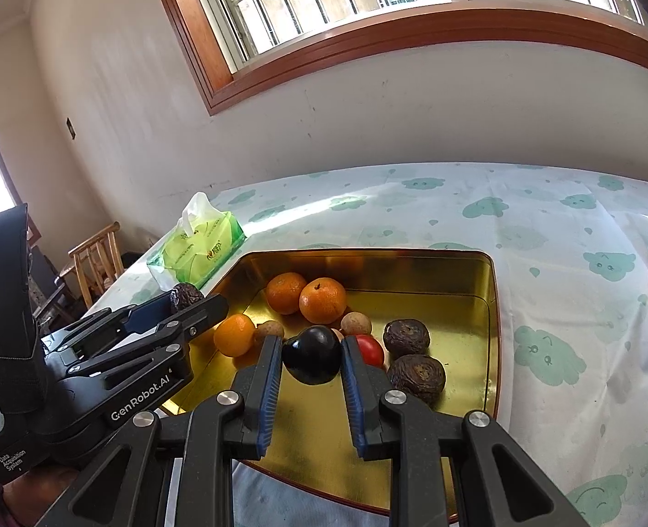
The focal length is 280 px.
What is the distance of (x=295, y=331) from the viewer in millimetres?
249

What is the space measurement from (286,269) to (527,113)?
1.729ft

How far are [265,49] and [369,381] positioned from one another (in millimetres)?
1012

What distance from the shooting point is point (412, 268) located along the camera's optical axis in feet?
0.720

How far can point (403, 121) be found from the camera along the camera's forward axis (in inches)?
20.96

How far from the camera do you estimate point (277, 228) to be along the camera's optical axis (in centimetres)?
42.8

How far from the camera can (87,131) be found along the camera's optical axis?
1.293 m

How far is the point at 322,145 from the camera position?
672mm

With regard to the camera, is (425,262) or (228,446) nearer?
(228,446)

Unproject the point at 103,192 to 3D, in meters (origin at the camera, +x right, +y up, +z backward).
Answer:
(-1.825, 0.616, -1.770)

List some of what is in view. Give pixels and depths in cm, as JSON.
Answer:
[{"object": "smooth dark plum", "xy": [312, 357], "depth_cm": 11.0}, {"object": "wooden chair", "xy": [96, 263], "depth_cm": 102.2}]

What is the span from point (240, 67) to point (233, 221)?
682 mm

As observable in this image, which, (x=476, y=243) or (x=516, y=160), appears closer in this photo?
(x=476, y=243)

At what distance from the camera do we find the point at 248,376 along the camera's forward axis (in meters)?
0.090

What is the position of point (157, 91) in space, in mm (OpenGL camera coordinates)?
(-621, 667, -791)

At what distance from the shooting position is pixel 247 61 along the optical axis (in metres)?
0.717

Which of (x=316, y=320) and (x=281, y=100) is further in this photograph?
(x=281, y=100)

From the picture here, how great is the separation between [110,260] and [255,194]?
0.929 metres
